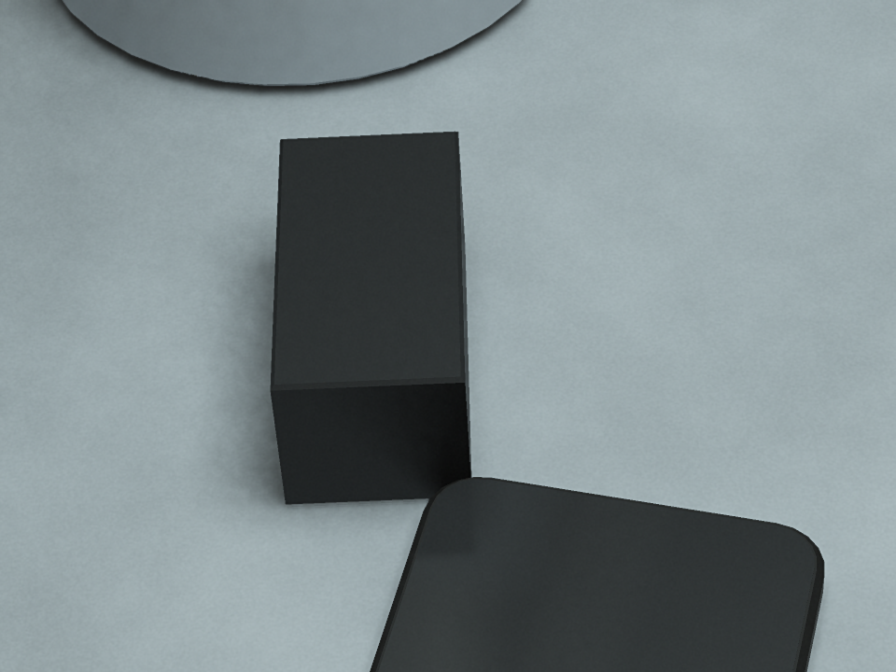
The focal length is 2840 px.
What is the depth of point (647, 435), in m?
0.564
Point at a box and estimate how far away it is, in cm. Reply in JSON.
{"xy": [371, 318], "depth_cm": 54.2}
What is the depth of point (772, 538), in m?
0.533
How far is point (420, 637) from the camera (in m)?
0.521
